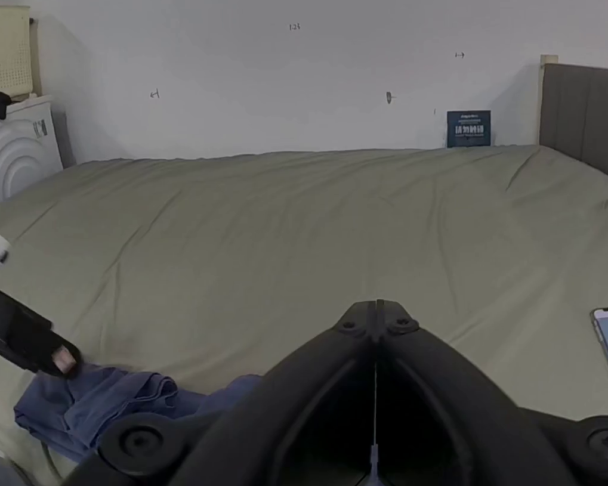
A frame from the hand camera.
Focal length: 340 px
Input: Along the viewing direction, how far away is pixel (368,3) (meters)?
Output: 0.969 meters
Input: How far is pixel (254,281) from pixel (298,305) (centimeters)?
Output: 9.9 centimeters
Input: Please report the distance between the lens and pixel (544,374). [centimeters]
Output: 31.1 centimeters
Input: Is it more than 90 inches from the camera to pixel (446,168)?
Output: no
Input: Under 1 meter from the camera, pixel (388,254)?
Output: yes
